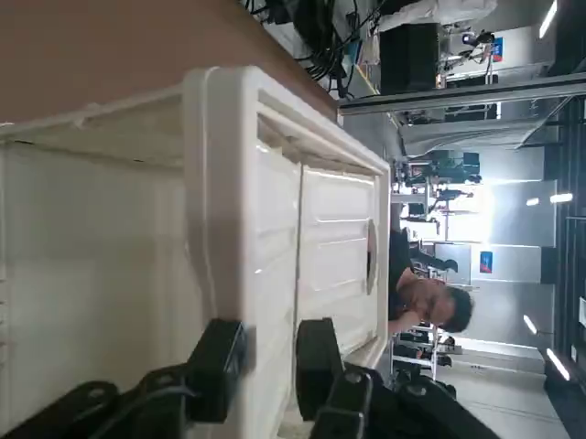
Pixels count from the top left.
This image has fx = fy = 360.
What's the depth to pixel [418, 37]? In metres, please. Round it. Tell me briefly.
Depth: 4.6 meters.

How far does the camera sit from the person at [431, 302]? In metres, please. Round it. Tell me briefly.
Depth: 1.4 meters.

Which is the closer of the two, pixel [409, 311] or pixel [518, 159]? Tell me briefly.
Pixel [409, 311] is the nearer one.

